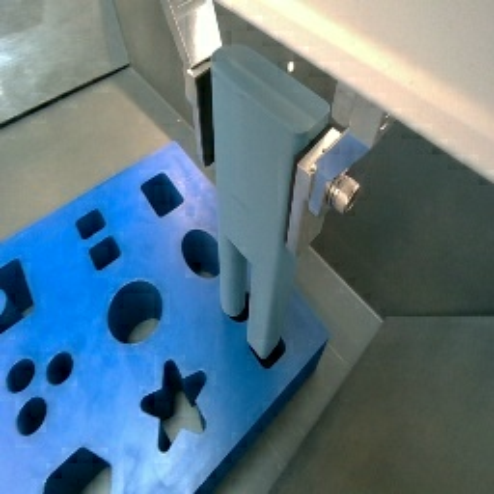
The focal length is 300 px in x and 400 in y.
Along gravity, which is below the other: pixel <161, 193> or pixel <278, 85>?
pixel <161, 193>

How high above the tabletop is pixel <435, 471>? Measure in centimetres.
about 7.7 cm

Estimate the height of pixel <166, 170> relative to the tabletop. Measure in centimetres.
about 4.9 cm

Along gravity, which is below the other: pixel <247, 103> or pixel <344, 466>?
pixel <344, 466>

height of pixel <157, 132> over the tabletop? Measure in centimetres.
about 0.0 cm

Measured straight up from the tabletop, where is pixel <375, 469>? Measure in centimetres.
about 5.4 cm

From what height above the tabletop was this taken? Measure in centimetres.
about 26.1 cm

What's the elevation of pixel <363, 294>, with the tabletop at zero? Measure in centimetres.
about 0.0 cm

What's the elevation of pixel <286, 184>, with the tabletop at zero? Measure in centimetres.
about 17.9 cm

